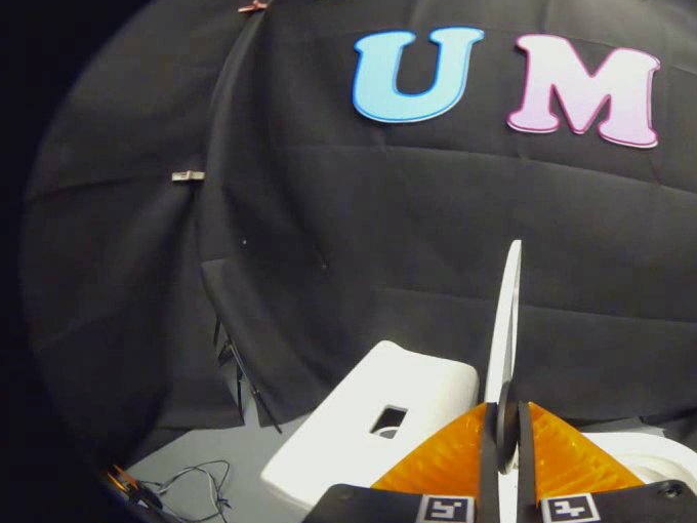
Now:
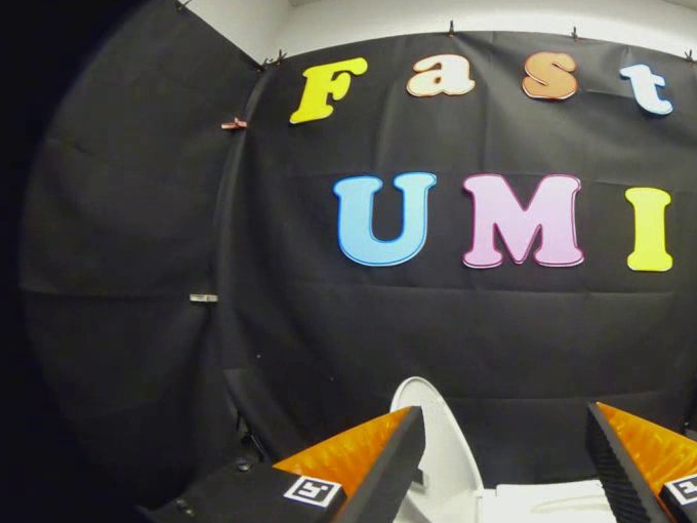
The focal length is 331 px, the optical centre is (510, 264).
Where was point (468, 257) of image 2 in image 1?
[515, 118]
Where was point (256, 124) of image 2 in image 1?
[277, 5]
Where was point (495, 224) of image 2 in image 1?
[553, 85]
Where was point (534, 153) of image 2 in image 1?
[604, 26]
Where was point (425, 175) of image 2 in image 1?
[470, 31]
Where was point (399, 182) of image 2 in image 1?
[436, 35]
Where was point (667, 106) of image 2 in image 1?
out of view
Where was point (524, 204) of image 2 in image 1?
[591, 70]
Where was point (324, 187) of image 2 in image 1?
[344, 45]
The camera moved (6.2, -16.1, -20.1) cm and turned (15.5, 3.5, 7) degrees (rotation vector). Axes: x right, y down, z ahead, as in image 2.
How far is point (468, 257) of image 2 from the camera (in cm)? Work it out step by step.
Match in image 1: (515, 118)
Lens distortion: too large to triangulate
Depth by eye ≈ 100.9 cm
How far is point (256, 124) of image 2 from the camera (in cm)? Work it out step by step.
Match in image 1: (277, 5)
Lens distortion: too large to triangulate
Depth by eye ≈ 95.2 cm
